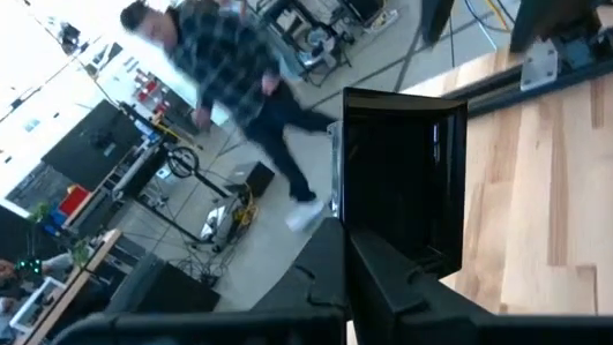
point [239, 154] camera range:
426.9 cm
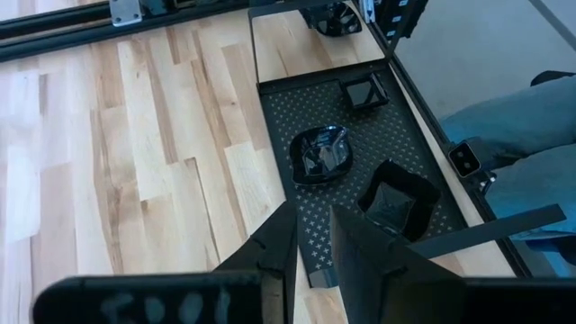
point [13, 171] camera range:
41.8 cm
